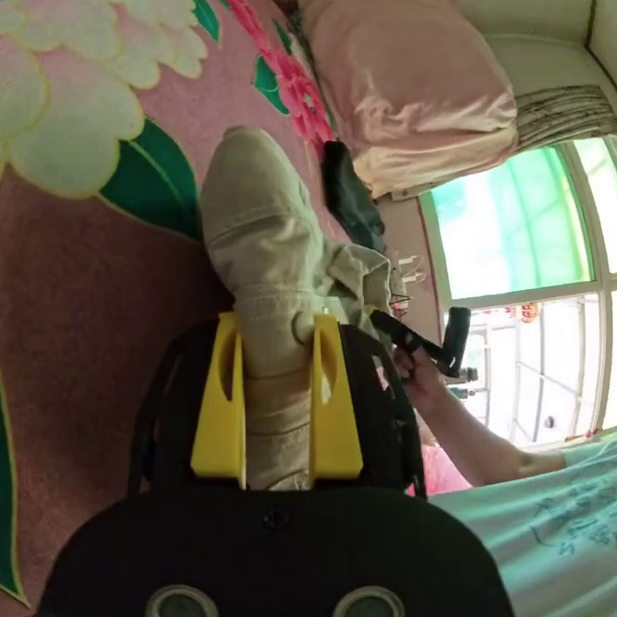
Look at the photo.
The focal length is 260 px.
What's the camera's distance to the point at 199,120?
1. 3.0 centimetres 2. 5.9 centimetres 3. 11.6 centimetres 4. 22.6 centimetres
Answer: 4. 22.6 centimetres
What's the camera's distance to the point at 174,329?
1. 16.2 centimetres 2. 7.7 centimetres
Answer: 1. 16.2 centimetres
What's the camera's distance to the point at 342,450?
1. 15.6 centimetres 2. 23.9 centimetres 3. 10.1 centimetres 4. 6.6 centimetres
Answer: 4. 6.6 centimetres
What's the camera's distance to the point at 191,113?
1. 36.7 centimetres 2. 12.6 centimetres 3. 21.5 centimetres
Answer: 3. 21.5 centimetres
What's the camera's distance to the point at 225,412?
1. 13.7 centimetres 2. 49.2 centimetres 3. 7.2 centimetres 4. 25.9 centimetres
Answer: 3. 7.2 centimetres
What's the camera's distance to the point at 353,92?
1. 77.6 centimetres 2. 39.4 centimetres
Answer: 1. 77.6 centimetres
